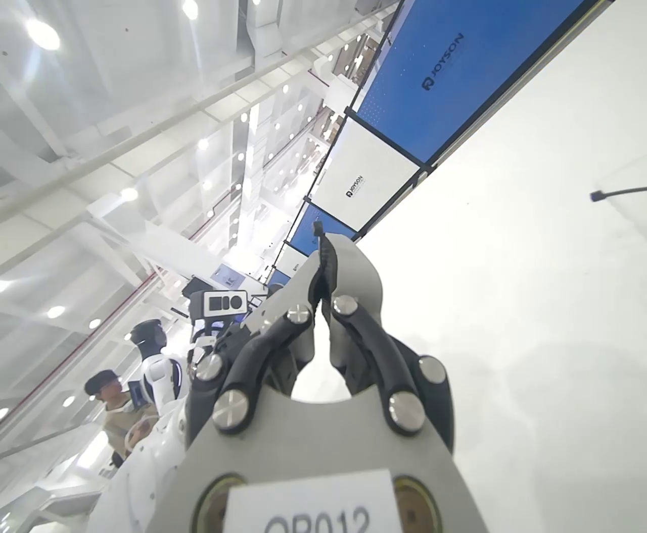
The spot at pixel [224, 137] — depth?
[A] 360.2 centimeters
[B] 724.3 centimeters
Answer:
[B]
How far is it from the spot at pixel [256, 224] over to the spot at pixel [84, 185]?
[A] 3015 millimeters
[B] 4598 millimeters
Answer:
[B]
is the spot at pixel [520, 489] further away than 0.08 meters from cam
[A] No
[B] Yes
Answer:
[B]
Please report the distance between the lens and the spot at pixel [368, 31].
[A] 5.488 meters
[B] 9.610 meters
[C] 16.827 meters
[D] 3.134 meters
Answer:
[B]
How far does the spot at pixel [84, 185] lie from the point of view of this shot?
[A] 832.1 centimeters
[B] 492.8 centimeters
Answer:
[B]
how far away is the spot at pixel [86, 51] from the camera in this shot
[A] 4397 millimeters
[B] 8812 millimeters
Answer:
[A]
